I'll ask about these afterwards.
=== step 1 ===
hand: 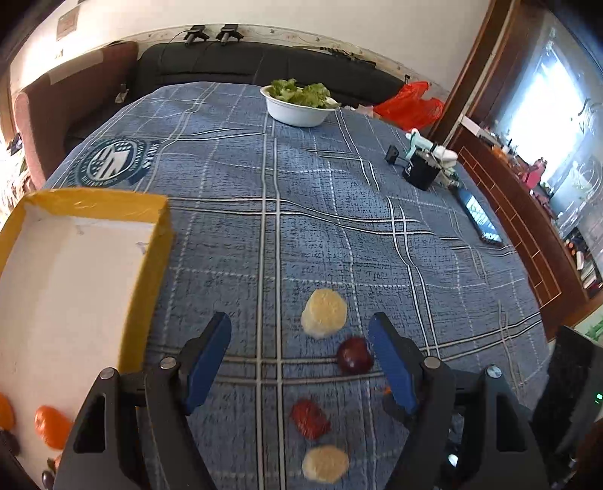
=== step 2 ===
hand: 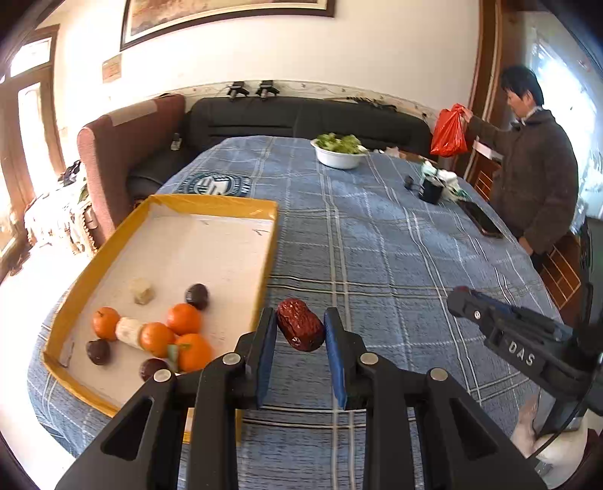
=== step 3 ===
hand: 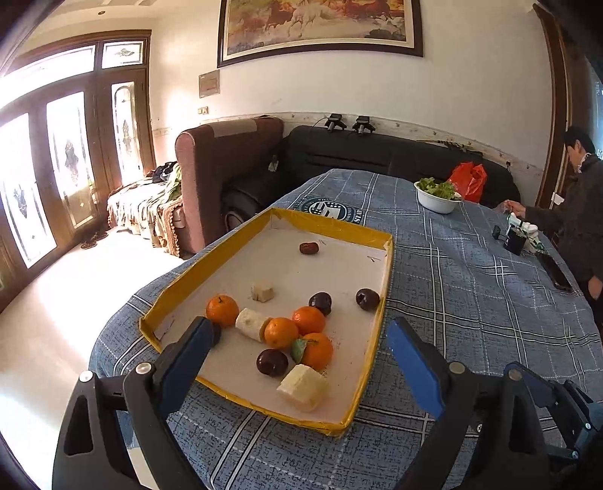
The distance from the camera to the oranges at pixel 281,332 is 21.4 centimetres.
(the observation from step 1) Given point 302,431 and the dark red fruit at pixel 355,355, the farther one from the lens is the dark red fruit at pixel 355,355.
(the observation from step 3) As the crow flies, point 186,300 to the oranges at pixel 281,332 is 13.9 centimetres.
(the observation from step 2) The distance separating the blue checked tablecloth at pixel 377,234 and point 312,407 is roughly 27.6 centimetres.
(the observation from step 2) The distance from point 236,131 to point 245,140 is 91.3 centimetres.
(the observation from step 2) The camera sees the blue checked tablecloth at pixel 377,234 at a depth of 36.0 centimetres.
